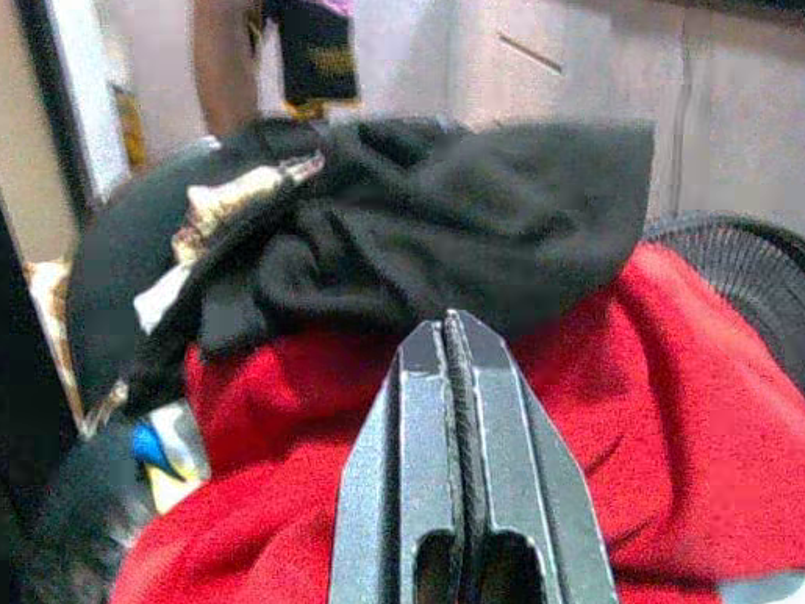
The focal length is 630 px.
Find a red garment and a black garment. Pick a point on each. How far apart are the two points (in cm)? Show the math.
Red garment: at (701, 451), depth ≈ 18.2 cm
Black garment: at (427, 219), depth ≈ 18.9 cm
Offset across the image ≈ 10.4 cm
Depth offset = 18.9 − 18.2 = 0.7 cm
Distance = √(offset across the image² + depth offset²) = √(10.4² + 0.7²) = 10.4 cm
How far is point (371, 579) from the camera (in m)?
0.065
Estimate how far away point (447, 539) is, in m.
0.069
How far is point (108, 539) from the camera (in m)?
0.260
